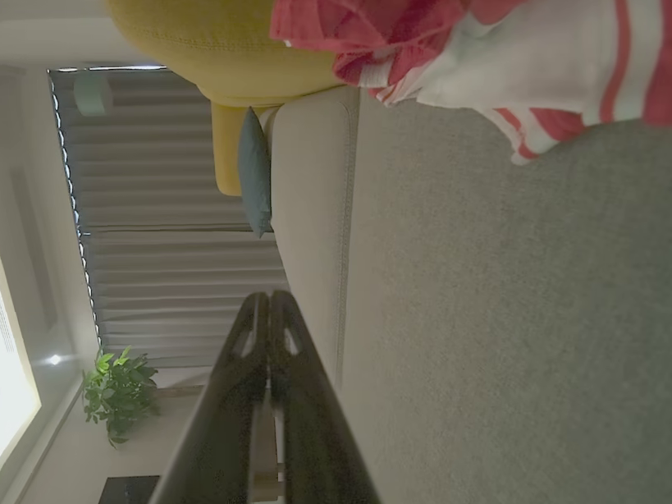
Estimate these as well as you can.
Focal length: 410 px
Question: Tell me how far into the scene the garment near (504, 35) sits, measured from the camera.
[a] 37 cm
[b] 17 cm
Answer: b

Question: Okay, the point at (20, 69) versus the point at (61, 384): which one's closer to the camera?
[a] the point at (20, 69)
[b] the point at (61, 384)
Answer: a

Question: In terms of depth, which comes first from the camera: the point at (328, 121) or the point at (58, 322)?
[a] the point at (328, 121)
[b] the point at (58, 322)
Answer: a

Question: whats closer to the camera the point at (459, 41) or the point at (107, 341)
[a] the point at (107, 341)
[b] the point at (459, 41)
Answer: b

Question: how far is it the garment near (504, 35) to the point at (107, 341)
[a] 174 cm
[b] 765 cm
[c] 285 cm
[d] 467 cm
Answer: d

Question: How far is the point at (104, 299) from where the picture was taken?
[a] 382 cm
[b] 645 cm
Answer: a

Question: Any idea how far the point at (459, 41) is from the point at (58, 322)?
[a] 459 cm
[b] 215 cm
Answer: a

